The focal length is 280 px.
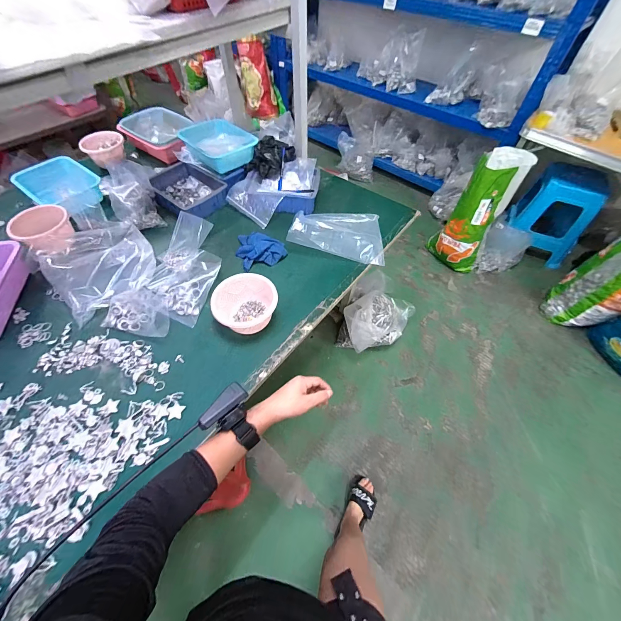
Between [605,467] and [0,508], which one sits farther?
[605,467]

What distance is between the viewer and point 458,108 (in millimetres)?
1705

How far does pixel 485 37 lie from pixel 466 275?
1.197 metres

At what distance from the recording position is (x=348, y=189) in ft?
3.241

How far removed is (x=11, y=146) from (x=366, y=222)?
1723 mm

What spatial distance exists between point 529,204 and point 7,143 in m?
2.666

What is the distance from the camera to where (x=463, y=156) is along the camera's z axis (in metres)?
1.799

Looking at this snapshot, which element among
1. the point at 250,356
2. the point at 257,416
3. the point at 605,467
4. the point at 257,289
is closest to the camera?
the point at 257,416

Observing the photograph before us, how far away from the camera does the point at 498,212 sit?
1404mm

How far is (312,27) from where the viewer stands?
1.904 m

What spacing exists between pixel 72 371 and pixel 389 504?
3.612 ft

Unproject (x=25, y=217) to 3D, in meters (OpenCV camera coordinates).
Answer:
(-0.774, -0.251, 0.771)

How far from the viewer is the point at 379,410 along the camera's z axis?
1.246 m

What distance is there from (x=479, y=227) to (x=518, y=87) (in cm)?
71.3

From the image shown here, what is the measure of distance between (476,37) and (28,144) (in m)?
2.314

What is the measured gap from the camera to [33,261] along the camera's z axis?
728 mm

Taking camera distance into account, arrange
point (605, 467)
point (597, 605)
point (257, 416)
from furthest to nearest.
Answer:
point (605, 467), point (597, 605), point (257, 416)

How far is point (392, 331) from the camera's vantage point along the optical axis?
1317 millimetres

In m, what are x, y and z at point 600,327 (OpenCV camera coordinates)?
(1.379, 0.080, 1.355)

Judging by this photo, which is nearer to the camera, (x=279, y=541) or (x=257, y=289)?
(x=257, y=289)

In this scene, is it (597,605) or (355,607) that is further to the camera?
(597,605)

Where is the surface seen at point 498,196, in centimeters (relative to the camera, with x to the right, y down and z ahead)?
(87.7, -53.2, 132.8)

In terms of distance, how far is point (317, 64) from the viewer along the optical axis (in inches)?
79.29
